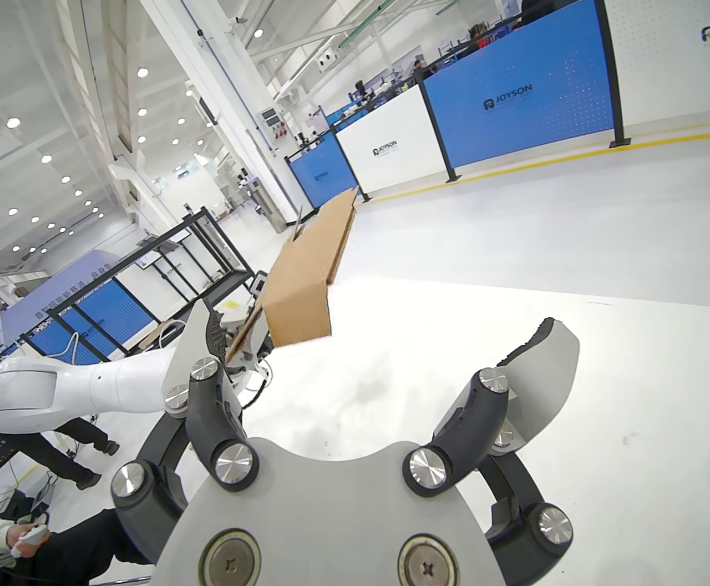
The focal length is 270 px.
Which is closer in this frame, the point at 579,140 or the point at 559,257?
the point at 559,257

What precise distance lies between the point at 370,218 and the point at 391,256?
127.5cm

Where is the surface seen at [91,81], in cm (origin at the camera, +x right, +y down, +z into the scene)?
(-300.1, -272.5, 313.9)

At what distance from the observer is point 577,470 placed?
10.38 inches

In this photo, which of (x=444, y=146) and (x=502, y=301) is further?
(x=444, y=146)

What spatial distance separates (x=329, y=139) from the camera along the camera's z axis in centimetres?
357.7

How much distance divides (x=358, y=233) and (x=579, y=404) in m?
3.005

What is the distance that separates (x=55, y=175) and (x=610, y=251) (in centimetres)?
697.3

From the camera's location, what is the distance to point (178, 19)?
2.617m

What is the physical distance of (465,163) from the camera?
270.8 centimetres

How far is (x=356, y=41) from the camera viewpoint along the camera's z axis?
4.273 meters

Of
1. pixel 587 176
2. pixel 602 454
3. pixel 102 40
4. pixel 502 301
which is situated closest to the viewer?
pixel 602 454

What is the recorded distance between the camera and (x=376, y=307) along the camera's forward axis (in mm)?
693

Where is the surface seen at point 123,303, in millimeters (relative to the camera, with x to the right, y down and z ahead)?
(-1420, 62, 1852)

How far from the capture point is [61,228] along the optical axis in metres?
4.710

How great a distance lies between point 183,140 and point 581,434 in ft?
22.127

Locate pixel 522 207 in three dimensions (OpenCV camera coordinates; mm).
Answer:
(1390, -625, 1806)

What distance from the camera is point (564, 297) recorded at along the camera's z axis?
1.404 feet

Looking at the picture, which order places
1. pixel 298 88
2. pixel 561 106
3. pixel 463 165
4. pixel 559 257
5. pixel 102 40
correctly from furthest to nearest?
1. pixel 298 88
2. pixel 102 40
3. pixel 463 165
4. pixel 561 106
5. pixel 559 257

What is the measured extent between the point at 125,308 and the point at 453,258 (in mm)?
2283

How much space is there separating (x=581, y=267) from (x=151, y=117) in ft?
21.865

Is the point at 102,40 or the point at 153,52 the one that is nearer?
the point at 102,40

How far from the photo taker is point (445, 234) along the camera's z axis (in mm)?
2104
